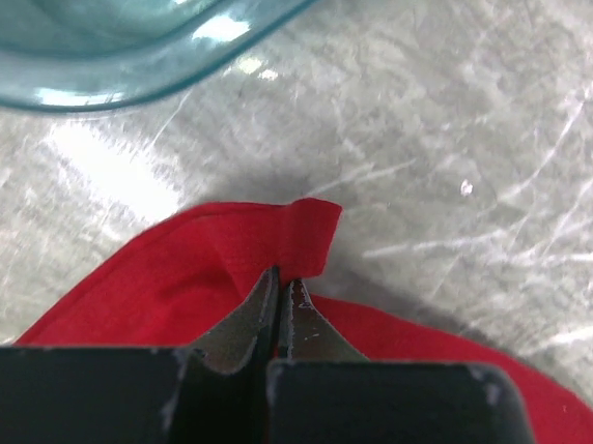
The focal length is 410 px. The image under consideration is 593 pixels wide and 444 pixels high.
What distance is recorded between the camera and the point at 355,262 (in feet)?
0.736

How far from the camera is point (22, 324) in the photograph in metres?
0.215

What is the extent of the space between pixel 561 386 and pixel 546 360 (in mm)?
26

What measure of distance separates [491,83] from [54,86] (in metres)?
0.210

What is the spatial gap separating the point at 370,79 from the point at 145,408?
0.635 ft

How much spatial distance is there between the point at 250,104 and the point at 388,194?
3.33 inches

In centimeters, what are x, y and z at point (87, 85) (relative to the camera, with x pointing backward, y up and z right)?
(-18.6, 6.2, -9.5)

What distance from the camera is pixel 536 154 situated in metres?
0.218

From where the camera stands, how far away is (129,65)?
0.185m

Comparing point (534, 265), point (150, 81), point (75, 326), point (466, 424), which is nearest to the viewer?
point (466, 424)

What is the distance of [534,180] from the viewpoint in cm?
22.2

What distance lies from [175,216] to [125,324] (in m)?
0.065

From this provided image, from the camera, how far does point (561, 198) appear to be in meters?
0.226

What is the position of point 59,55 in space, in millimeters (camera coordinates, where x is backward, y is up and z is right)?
(-181, 74, -105)

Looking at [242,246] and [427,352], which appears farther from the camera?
[427,352]

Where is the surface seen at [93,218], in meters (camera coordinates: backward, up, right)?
(-0.204, 0.002, -0.102)

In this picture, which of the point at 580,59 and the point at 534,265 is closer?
the point at 580,59

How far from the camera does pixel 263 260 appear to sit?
0.191 meters

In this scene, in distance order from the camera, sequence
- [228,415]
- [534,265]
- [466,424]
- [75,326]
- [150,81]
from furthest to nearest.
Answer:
1. [534,265]
2. [75,326]
3. [150,81]
4. [228,415]
5. [466,424]

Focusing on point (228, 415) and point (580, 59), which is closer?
point (228, 415)

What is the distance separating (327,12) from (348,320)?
160 mm

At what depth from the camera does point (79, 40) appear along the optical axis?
0.180 meters

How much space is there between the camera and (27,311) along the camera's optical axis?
21.4 cm
